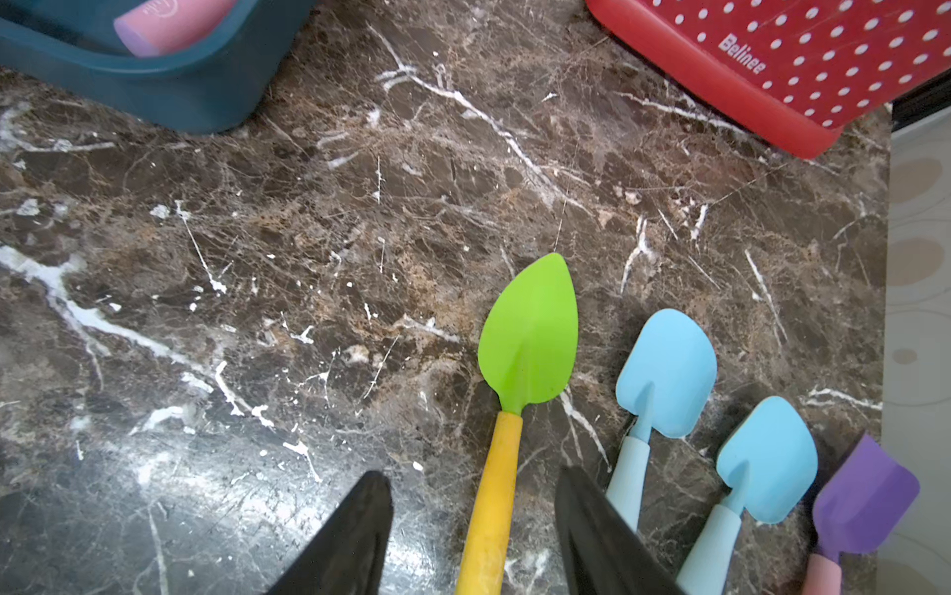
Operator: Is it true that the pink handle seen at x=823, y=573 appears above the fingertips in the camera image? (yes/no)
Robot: No.
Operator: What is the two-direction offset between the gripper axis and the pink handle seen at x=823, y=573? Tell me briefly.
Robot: It's 27 cm to the right and 20 cm down.
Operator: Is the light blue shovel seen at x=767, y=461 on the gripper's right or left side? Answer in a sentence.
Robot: Relative to my fingers, the light blue shovel seen at x=767, y=461 is on my right.
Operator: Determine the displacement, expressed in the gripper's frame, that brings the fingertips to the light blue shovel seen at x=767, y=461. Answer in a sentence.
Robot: The gripper should go 23 cm to the right, 13 cm down and 12 cm forward.
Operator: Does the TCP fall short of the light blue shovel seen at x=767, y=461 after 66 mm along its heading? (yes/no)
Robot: Yes
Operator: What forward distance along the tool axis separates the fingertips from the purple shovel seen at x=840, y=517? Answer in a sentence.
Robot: The approach depth from the fingertips to the purple shovel seen at x=840, y=517 is about 10 cm.
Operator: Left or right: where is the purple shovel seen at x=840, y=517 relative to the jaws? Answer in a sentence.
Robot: For alignment with the purple shovel seen at x=840, y=517, the direction of travel is right.
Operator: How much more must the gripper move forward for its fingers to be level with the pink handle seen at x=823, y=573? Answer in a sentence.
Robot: The approach-axis offset between the TCP and the pink handle seen at x=823, y=573 is 8 cm.
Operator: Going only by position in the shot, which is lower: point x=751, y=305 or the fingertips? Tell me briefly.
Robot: In the shot, the fingertips appear lower than point x=751, y=305.
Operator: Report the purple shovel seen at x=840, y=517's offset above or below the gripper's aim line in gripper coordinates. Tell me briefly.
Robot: Shift 18 cm down.
